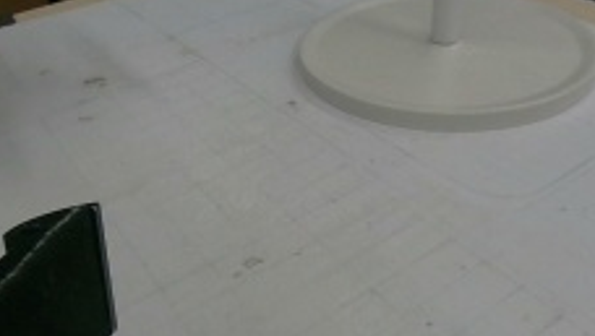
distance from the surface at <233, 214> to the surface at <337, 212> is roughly 2.0 inches
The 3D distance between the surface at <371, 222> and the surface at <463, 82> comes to 5.2 inches.
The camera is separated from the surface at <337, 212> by 10.9 inches.
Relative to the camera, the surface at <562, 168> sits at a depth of 11.4 inches.
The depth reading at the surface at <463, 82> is 13.8 inches.
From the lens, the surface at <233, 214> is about 11.1 inches away.
